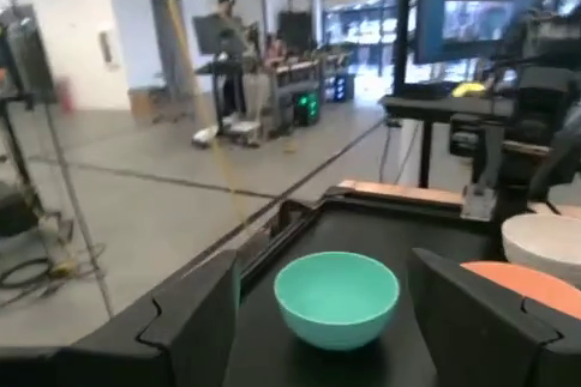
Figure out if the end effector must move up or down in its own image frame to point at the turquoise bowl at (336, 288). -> Down.
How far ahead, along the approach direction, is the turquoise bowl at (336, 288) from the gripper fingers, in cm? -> About 37.0 cm.
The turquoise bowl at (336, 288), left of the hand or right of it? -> Right.
